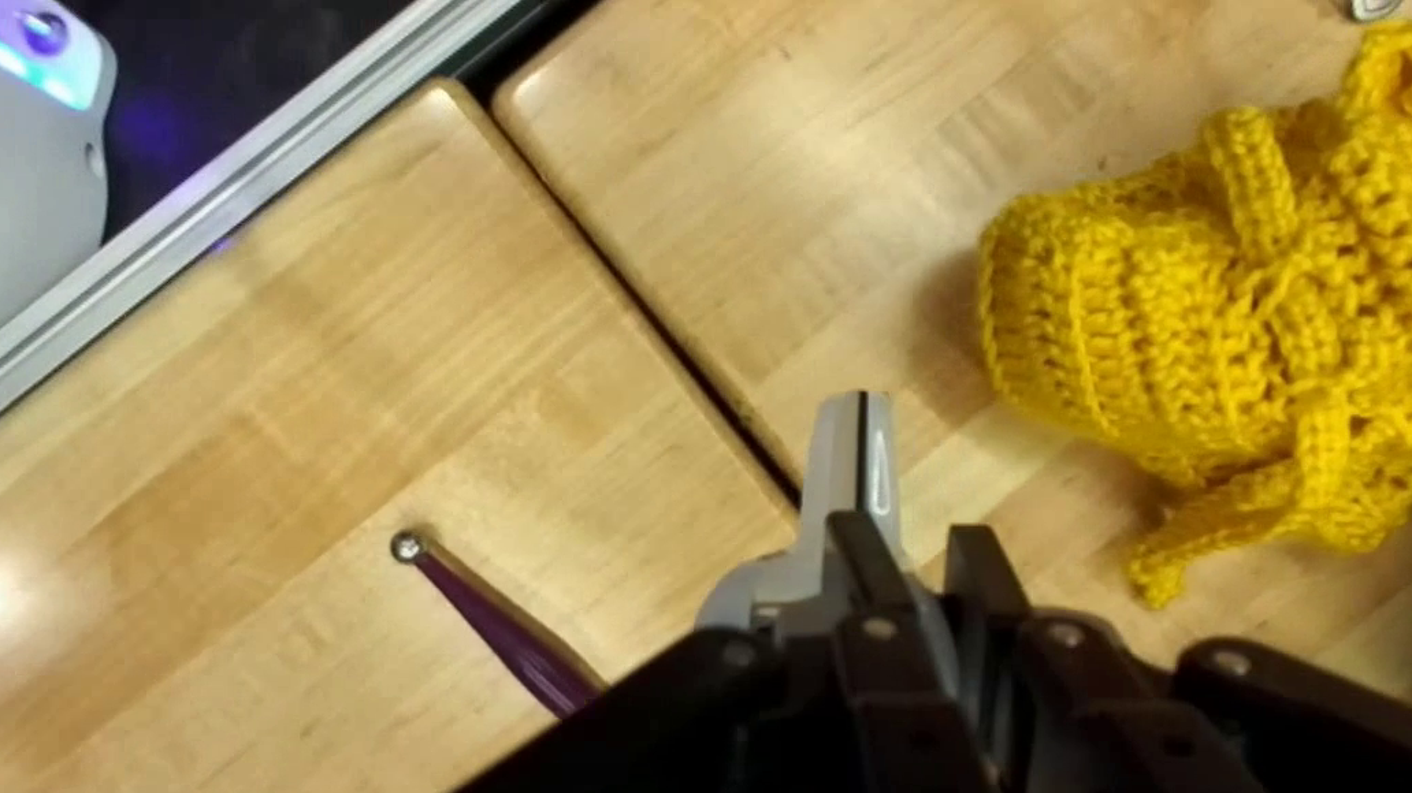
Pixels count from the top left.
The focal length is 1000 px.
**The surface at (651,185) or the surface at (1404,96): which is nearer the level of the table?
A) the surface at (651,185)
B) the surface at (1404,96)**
A) the surface at (651,185)

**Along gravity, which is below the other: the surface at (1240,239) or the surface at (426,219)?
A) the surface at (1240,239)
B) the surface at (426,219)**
B) the surface at (426,219)

